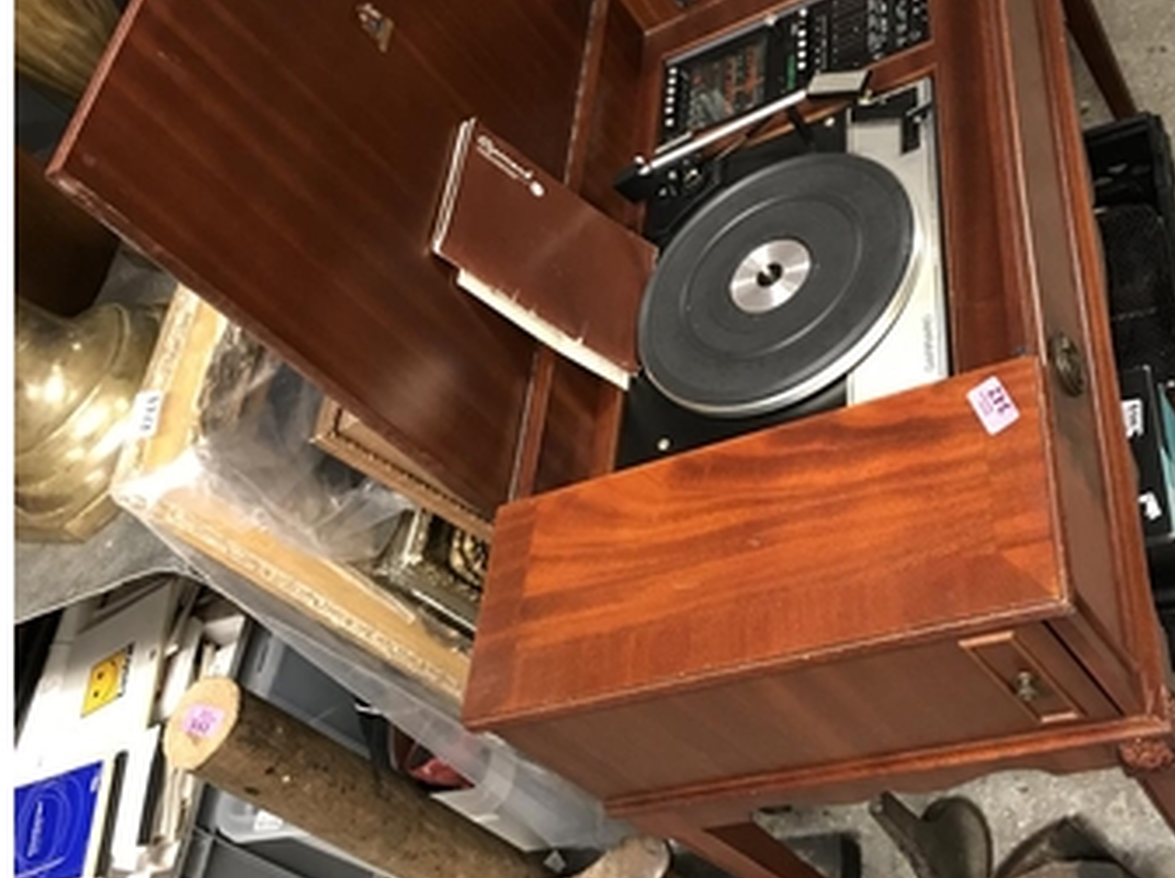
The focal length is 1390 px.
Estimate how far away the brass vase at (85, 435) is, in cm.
171.4
